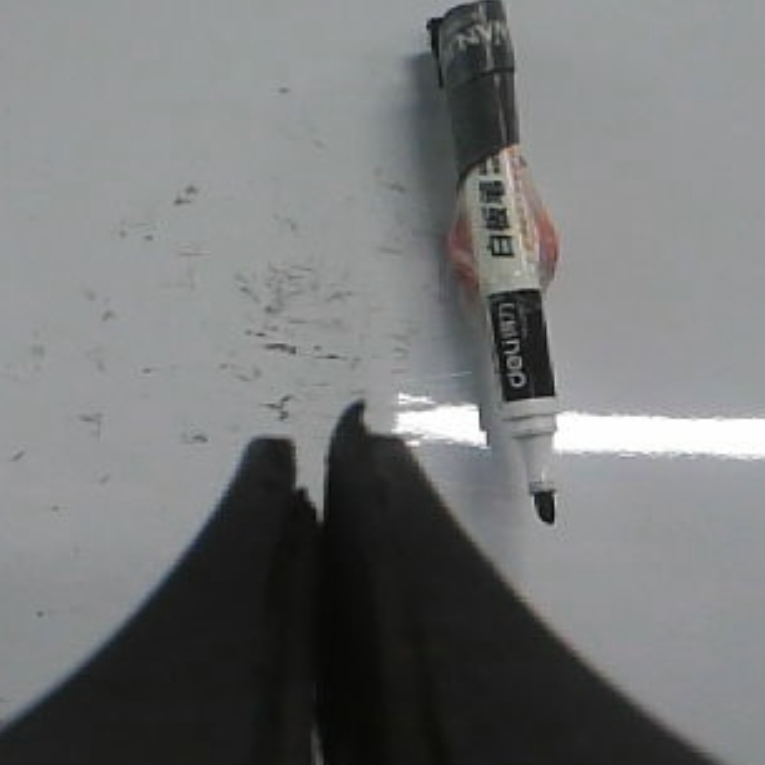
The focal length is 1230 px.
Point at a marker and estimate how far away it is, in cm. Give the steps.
Pixel: (500, 239)
Edges: (449, 12), (551, 457)
Span in pixels = √((551 − 449)² + (457 − 12)²) = 457 px
Actual span ≈ 12.0 cm
Depth = focal length × actual span / span in pixels = 1230 × 12.0 / 457 = 32.3 cm
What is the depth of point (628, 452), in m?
0.33
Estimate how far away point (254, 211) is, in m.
0.34
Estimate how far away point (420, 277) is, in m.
0.34
